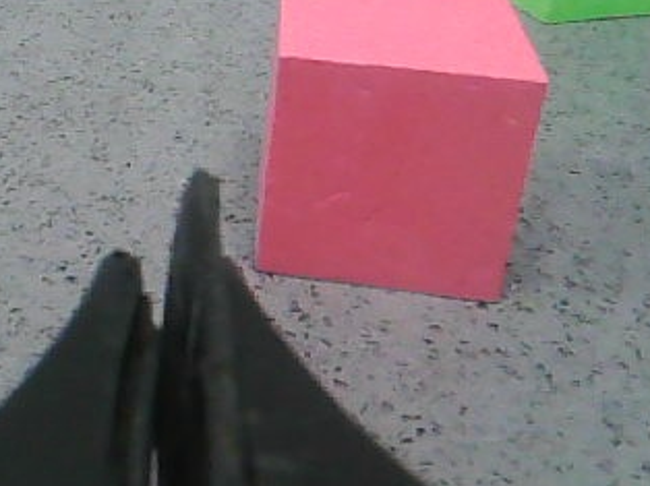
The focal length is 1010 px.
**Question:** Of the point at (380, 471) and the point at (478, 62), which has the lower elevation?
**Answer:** the point at (478, 62)

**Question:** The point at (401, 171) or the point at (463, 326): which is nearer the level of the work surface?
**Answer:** the point at (463, 326)

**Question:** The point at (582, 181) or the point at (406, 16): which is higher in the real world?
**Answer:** the point at (406, 16)

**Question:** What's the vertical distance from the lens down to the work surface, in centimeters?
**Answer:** around 15.2 centimeters

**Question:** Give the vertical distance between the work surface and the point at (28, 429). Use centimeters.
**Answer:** around 9.3 centimeters

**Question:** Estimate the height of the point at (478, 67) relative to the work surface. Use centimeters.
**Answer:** around 6.0 centimeters

